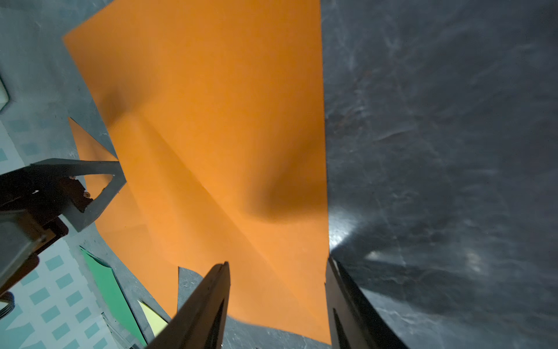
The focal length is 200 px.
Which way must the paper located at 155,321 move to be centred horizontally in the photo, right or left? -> right
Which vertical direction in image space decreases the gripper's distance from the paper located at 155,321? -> down
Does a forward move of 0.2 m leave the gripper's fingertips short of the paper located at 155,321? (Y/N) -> N
